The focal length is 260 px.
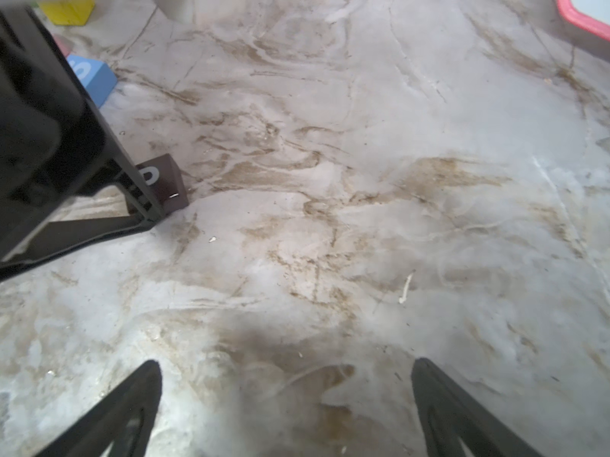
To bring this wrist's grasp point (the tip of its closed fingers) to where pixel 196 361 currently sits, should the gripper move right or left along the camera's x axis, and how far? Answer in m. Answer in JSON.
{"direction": "left", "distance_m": 0.048}

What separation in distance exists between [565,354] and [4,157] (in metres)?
0.22

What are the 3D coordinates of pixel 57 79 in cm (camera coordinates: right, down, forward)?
(-6.7, -3.8, 6.5)

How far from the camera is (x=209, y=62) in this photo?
0.641 ft

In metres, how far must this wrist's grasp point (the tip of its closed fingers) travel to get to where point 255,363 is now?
0.04

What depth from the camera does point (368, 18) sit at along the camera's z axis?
216 millimetres

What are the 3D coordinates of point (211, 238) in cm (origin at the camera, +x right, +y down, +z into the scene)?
(-5.5, 0.5, 14.7)

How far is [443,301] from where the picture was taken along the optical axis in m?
0.14

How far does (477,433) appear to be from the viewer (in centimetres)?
6.8

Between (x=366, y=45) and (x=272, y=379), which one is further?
(x=366, y=45)

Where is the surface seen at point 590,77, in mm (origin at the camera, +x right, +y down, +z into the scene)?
(202, -100, 198)

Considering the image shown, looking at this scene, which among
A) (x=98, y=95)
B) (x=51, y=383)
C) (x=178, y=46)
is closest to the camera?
(x=51, y=383)

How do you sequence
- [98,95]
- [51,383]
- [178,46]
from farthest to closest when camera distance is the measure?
[178,46], [98,95], [51,383]

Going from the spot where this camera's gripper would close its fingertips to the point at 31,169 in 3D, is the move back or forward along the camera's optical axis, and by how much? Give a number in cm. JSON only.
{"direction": "back", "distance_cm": 4.2}

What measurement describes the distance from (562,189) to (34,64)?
0.24 meters

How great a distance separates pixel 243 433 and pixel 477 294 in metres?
0.13

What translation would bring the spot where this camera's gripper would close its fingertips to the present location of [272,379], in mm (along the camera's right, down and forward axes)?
(-10, 18, 29)

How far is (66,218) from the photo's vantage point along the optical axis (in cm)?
14.8

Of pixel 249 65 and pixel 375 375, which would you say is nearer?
pixel 375 375

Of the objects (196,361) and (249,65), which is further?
(249,65)

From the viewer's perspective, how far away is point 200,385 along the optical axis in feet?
0.40

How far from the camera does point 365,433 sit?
4.68 inches

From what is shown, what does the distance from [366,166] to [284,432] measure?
0.14 meters

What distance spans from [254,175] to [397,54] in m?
0.14

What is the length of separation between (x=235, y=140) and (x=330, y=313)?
0.393 ft

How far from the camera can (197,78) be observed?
0.19 m

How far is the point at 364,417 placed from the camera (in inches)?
4.76
